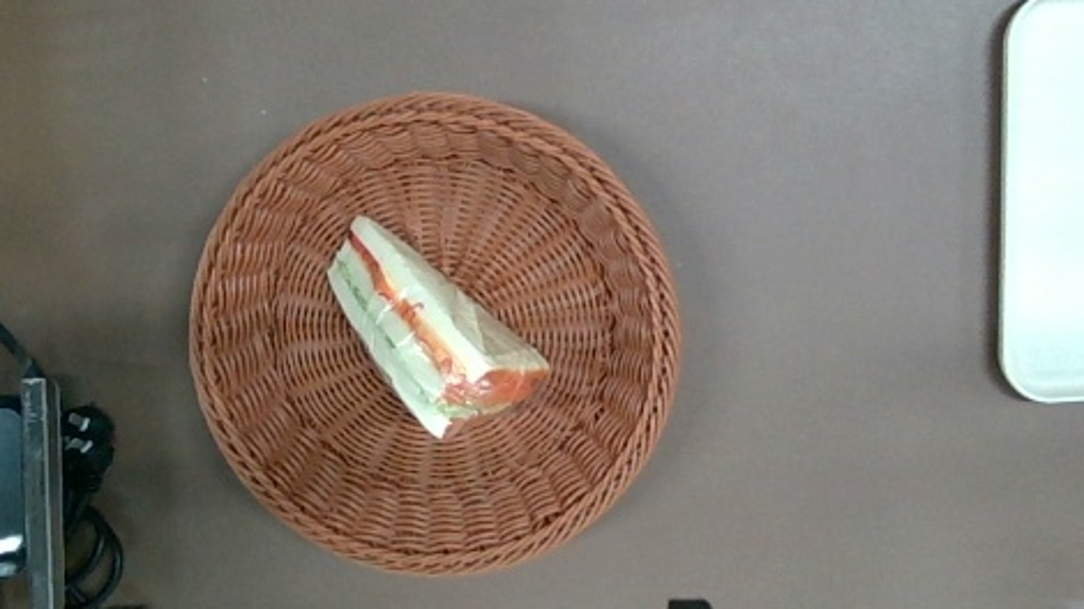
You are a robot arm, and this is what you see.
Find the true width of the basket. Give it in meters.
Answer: 0.291
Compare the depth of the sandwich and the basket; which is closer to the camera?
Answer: sandwich
